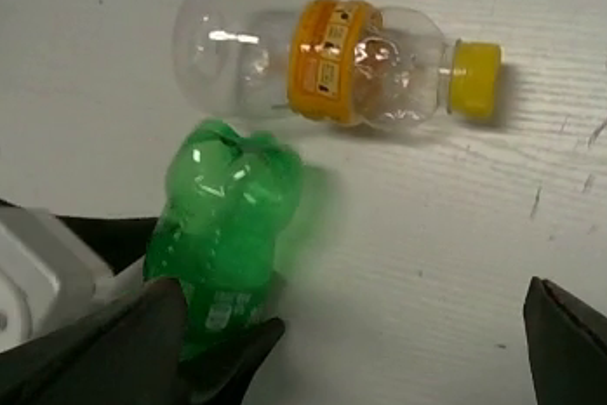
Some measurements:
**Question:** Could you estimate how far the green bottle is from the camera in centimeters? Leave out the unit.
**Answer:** 30.9

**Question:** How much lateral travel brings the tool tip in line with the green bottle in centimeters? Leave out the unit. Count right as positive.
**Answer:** -6.2

